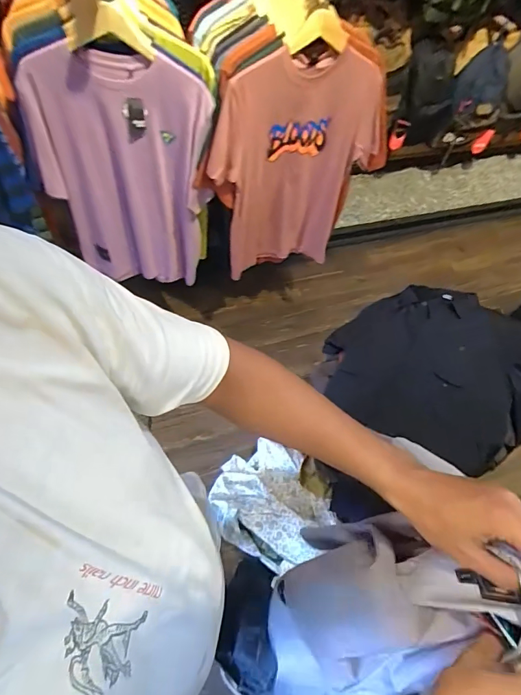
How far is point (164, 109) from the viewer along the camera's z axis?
1011mm

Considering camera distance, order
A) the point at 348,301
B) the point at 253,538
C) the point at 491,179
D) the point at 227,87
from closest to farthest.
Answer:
1. the point at 227,87
2. the point at 253,538
3. the point at 348,301
4. the point at 491,179

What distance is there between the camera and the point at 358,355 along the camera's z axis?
3.727 feet

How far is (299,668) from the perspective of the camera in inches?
32.44

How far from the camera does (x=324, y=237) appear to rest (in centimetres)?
141.7

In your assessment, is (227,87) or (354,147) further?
(354,147)

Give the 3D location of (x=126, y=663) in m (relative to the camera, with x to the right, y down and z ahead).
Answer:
(-0.103, 0.244, 0.305)

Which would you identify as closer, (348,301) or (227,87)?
(227,87)

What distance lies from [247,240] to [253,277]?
0.785 m

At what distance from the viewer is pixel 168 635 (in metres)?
0.343

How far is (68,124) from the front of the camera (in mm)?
1074

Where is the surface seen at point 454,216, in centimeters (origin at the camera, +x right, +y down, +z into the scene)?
(113.3, -76.2, 230.7)

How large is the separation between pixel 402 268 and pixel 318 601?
1772 mm

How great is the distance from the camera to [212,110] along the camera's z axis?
1003mm

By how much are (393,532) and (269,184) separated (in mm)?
1033

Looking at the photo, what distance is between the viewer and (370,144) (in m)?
1.187

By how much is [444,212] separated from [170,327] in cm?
236.7

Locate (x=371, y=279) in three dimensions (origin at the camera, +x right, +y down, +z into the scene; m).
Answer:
(0.580, -0.357, 2.062)

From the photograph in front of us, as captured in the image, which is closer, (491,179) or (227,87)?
(227,87)

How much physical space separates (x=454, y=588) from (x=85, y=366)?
0.405 meters

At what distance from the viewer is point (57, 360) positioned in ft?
0.901

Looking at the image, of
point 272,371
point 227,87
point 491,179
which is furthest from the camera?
point 491,179

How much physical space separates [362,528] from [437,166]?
233.1cm
